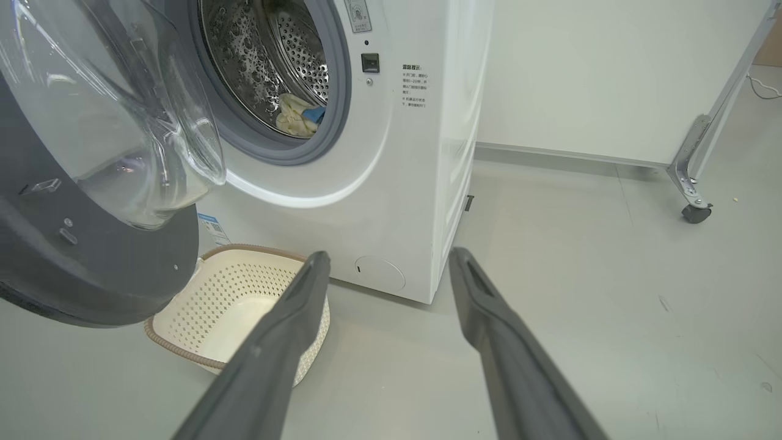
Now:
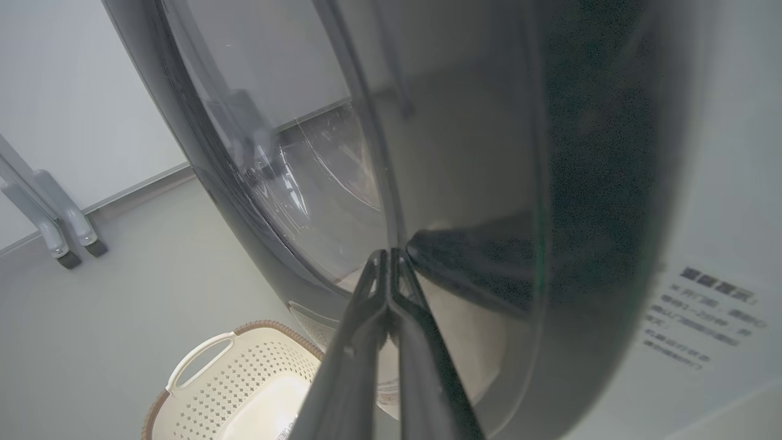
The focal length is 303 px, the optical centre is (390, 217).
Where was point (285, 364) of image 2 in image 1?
[250, 287]
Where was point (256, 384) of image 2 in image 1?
[228, 303]
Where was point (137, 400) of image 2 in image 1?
[118, 354]
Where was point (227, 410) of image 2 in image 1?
[208, 327]
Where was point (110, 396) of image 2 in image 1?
[88, 361]
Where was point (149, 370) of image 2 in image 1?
[121, 332]
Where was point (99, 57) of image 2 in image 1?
out of view
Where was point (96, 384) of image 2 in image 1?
[70, 358]
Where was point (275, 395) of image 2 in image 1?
[246, 308]
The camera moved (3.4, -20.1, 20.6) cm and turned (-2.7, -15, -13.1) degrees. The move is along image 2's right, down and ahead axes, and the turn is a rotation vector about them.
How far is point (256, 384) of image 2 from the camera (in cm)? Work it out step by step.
In image 1: (228, 303)
Lens distortion: small
With the camera's turn undone = (228, 303) rotated by (2.7, 15, 13.1) degrees = (308, 254)
Shift in y = 254 - 384 = -130 px
Pixels from centre = 254 - 217 = 37 px
Depth = (focal length · move down - pixels from centre · move ahead) / shift = (303 · (-20.1) - 37 · 20.6) / (-130) = (-6090.3 - 762.2) / (-130) = -6852.5 / (-130) = 52.7 cm
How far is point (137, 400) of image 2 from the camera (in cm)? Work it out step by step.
In image 1: (118, 354)
Lens distortion: too large to triangulate
Depth by eye ≈ 53.4 cm
